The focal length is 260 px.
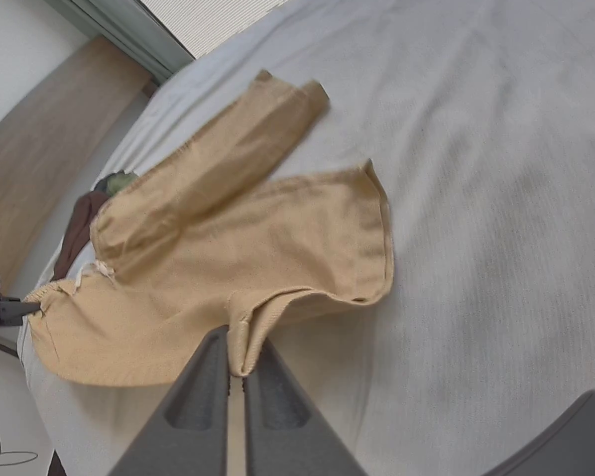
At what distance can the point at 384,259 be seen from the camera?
18.0cm

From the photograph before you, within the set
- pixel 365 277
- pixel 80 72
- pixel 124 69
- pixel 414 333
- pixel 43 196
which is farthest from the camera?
pixel 124 69

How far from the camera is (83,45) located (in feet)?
2.45

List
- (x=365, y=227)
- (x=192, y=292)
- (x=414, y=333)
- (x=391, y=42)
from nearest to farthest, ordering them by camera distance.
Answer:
(x=414, y=333), (x=365, y=227), (x=192, y=292), (x=391, y=42)

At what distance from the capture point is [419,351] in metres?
0.15

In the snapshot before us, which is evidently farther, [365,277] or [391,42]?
[391,42]

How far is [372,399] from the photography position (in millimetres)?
148

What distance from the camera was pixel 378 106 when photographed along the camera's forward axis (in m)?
0.25

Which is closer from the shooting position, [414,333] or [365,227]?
[414,333]

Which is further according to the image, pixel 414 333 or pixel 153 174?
pixel 153 174

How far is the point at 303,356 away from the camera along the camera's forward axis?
182mm

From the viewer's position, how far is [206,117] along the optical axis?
0.49 m

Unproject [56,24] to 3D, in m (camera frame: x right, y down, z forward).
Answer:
(-1.178, -1.066, 0.642)

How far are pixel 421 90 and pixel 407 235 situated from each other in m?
0.16

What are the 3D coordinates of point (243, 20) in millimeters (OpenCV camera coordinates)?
(-204, -1016, 932)

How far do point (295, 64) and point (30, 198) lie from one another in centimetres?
101.4

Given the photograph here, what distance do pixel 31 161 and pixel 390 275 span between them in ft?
3.84

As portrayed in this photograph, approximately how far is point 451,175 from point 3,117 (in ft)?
4.30

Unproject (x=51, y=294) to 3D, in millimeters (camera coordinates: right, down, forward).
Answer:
(-343, 99, 266)

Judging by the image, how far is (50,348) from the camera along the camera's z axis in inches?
7.99

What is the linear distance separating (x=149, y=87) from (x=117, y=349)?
56.39 inches

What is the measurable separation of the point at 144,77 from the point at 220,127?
114.6 centimetres

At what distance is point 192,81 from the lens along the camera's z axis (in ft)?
2.49
